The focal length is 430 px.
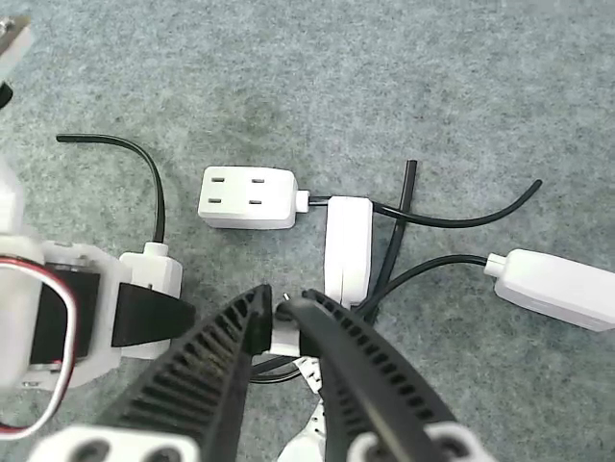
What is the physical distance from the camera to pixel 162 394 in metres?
0.08

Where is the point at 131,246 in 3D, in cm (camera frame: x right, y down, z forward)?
(-10.4, 0.8, 24.3)

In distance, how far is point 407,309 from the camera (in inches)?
8.44

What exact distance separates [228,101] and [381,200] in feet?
0.38

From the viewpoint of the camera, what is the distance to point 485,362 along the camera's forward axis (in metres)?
0.20

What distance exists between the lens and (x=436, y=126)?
0.24 m

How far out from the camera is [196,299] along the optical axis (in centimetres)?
22.9

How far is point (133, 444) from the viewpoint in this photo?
0.230 feet

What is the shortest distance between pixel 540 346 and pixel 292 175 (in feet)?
0.47

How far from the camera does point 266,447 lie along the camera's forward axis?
0.20m

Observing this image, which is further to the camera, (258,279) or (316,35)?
(316,35)

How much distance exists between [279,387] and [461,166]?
149 mm

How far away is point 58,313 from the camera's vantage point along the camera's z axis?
0.14m

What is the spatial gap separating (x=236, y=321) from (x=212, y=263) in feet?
0.42

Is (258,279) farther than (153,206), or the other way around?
(153,206)

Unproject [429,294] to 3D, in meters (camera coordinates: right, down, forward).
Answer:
(0.056, 0.031, 0.216)

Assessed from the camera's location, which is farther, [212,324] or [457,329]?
[457,329]

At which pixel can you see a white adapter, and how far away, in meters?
(348, 245), 0.198 meters
